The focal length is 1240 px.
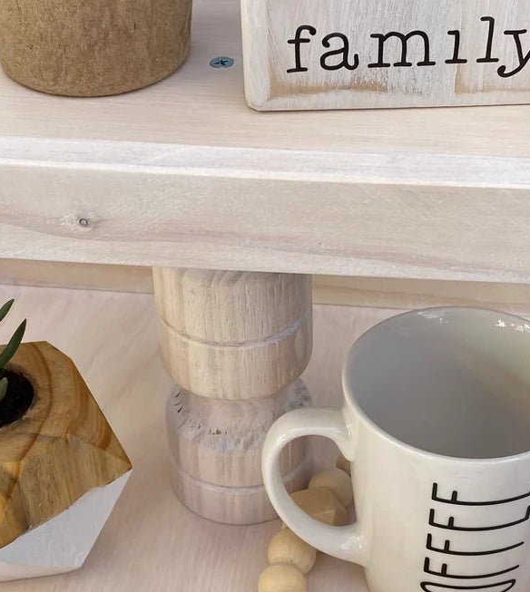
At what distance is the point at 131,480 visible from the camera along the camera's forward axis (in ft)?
2.16

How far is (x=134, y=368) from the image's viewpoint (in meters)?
0.74

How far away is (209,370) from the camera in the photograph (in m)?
0.58

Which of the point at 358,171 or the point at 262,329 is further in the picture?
the point at 262,329

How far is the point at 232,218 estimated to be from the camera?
46cm

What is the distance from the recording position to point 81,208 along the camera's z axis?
46cm

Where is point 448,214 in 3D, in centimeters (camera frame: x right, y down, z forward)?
(7, -3, 45)

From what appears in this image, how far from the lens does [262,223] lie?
0.46 meters

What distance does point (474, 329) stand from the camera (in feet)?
1.87

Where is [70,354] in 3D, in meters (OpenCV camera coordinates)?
(-0.12, 0.03, 0.74)

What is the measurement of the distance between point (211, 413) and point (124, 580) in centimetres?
9

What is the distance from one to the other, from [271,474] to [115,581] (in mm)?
106

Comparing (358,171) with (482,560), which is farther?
(482,560)

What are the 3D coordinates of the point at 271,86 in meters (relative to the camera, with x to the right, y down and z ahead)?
(0.00, -0.09, 0.52)

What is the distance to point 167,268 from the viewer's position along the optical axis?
1.78 feet

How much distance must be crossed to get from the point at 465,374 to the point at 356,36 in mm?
172

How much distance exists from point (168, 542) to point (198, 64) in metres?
0.24

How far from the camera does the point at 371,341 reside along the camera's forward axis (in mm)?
564

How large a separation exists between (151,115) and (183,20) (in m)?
0.05

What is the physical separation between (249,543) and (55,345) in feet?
0.61
